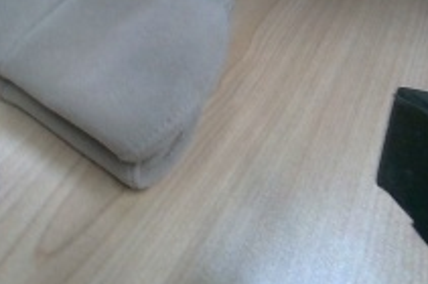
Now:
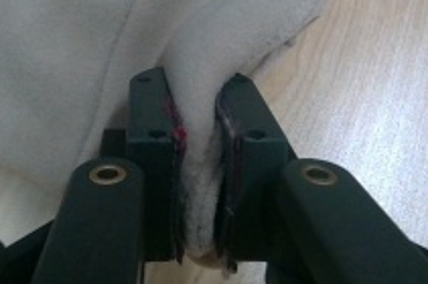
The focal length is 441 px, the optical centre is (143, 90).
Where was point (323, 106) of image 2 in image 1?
[231, 117]
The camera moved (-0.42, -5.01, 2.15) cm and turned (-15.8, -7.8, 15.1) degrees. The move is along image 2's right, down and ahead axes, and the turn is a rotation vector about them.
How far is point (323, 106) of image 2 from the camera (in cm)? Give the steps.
In image 1: (231, 117)
Lens distortion: small
Without the rotation = (231, 117) rotated by (15.8, 7.8, -15.1) degrees = (287, -40)
Shift in y = -40 - 106 = -146 px
Pixels from centre = -40 - 90 = -130 px
Depth = (focal length * move down - pixels from centre * move ahead) / shift = (441 * (-5.01) - (-130) * 2.15) / (-146) = (-2209.41 - (-279.5)) / (-146) = -1929.91 / (-146) = 13.2 cm
